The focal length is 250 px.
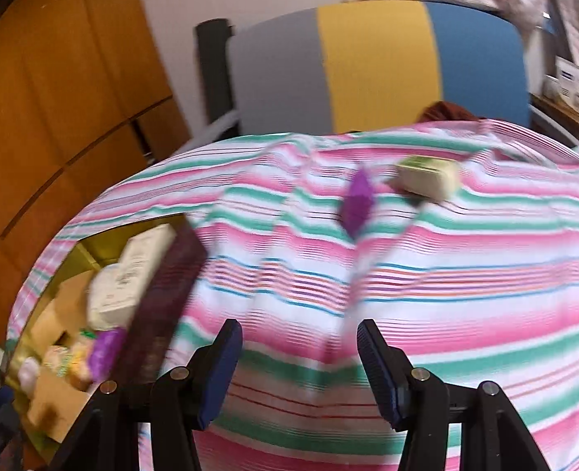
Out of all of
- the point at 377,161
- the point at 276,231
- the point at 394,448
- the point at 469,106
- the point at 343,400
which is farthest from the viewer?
the point at 469,106

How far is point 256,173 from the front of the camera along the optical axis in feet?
1.027

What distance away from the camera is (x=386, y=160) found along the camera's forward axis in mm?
309

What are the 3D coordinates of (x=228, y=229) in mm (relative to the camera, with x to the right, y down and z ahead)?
(-62, -6, 252)

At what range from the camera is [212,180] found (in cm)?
39.0

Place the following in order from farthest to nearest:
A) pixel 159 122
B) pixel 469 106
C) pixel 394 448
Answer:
pixel 159 122 → pixel 469 106 → pixel 394 448

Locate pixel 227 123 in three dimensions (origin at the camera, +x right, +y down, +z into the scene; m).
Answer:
(-0.234, -0.422, 0.865)

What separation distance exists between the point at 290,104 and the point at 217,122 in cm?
27.5

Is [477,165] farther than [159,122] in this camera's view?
No

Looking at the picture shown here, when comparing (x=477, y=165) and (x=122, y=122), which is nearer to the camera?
(x=477, y=165)

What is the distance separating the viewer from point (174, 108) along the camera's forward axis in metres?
1.183

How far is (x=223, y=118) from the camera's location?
87.8 cm

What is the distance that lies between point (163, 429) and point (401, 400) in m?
0.071

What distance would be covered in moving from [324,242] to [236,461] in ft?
0.616

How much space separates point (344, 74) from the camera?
70.2 centimetres

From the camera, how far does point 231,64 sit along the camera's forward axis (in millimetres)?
811

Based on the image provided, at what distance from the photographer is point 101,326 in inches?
7.64

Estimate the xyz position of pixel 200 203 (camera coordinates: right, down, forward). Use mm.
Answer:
(-129, -49, 353)

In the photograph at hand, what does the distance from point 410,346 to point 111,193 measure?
73.7 centimetres

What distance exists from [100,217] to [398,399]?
0.656m

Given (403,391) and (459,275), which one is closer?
(403,391)

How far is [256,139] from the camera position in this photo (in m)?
0.433

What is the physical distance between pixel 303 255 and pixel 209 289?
0.289 feet
